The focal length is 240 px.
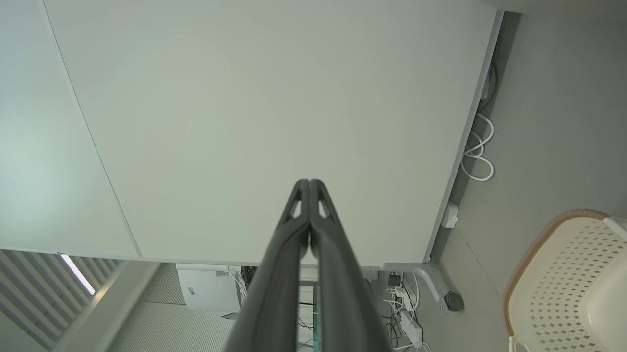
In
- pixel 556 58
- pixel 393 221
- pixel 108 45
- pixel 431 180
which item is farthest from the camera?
pixel 393 221

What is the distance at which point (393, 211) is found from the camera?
0.853m

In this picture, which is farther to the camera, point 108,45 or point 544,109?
point 108,45

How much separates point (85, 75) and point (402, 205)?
3.443 feet

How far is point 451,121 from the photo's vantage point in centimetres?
69.1

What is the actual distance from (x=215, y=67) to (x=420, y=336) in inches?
56.10

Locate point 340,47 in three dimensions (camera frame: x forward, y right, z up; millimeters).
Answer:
(607, 75, 325)

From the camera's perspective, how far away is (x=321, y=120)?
70.0 cm

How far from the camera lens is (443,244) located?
3.145 feet

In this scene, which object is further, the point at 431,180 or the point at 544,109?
the point at 431,180

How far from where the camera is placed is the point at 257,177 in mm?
798

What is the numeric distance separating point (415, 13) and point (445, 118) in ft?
0.958

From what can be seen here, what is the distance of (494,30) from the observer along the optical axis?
57.6 centimetres

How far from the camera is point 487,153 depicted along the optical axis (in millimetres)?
714

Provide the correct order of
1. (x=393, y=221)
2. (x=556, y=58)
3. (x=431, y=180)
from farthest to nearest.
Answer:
1. (x=393, y=221)
2. (x=431, y=180)
3. (x=556, y=58)

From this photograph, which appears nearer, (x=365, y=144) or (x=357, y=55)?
(x=357, y=55)

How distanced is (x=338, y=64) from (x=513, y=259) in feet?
2.255

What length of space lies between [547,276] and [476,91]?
1.584 feet

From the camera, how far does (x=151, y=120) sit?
707 mm

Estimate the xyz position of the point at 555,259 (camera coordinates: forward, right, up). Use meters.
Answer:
(0.380, 0.412, -0.144)

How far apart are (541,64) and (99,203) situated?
140.5 centimetres

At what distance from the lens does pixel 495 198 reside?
674 millimetres

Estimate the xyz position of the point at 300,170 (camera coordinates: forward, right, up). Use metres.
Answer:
(0.781, -0.036, 0.011)
